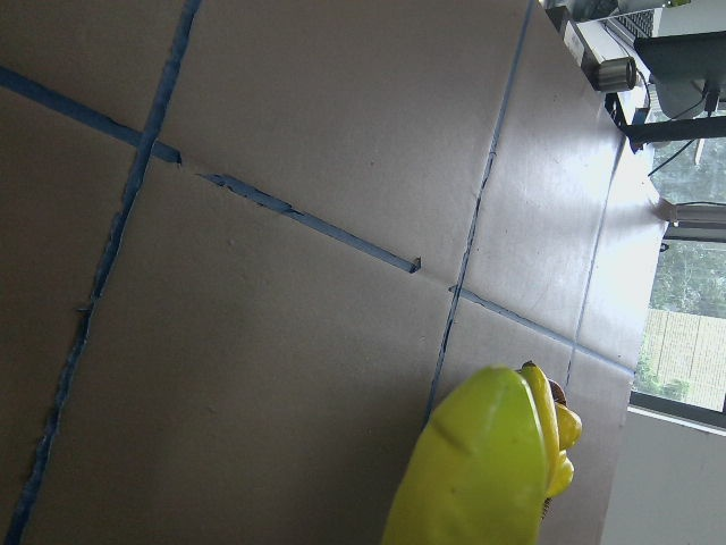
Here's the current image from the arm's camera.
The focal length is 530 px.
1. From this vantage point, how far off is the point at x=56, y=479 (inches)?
12.6
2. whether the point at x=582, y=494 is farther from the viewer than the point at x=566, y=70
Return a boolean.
true
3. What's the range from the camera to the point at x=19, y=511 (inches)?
12.1
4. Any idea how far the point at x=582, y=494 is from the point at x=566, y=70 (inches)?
31.0
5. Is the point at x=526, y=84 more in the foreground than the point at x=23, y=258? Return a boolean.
false
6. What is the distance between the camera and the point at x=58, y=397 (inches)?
12.5
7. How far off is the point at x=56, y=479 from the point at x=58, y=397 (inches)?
2.0
